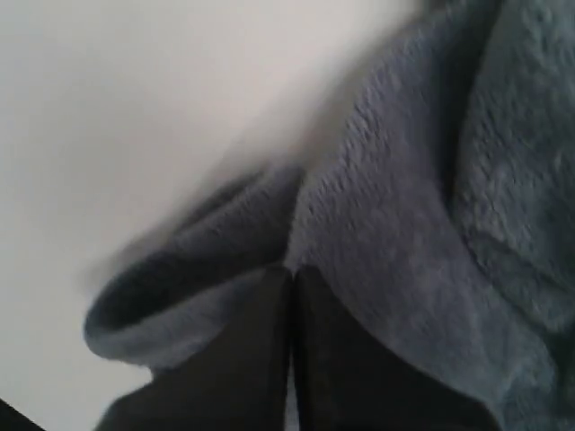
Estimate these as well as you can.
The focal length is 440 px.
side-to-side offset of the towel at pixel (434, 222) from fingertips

right by 5.3 centimetres

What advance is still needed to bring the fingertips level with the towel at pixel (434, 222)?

4.7 centimetres

